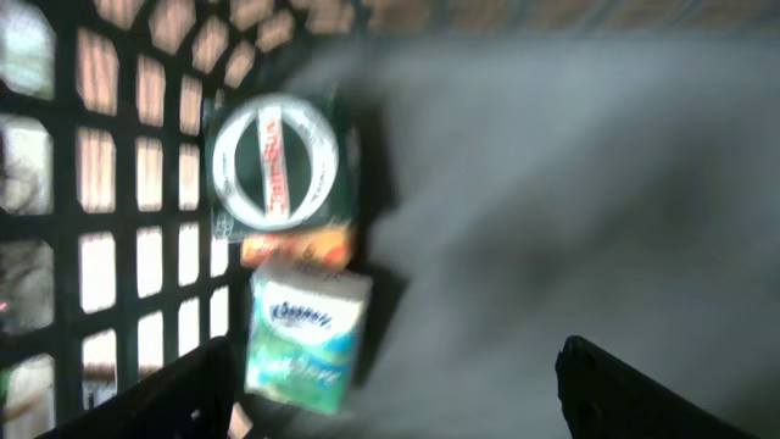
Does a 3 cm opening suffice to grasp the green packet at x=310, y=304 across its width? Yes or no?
No
